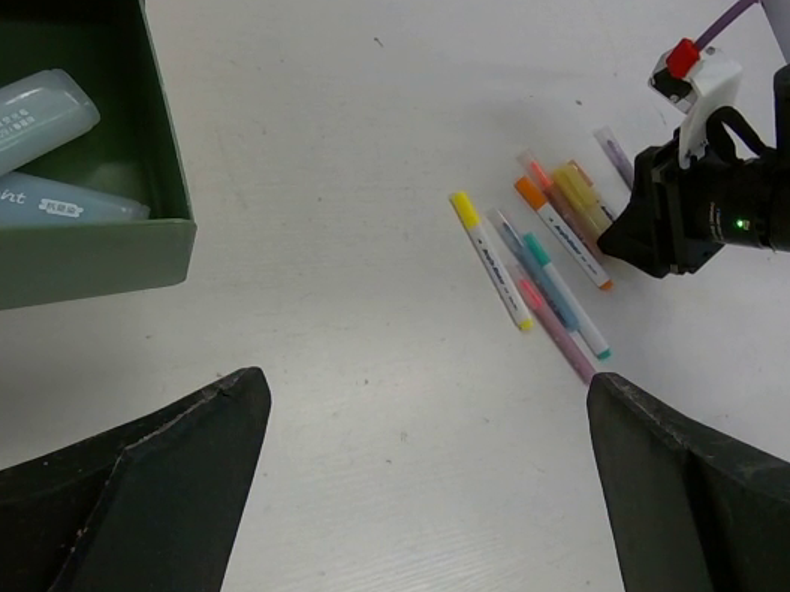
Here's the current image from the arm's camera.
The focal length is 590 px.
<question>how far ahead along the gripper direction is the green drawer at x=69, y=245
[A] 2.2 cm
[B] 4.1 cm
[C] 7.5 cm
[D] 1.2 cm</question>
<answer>B</answer>
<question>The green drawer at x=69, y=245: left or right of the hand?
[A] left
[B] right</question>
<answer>A</answer>
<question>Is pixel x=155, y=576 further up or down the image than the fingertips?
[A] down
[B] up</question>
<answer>A</answer>
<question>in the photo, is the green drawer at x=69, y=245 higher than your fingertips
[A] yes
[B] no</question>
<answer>A</answer>
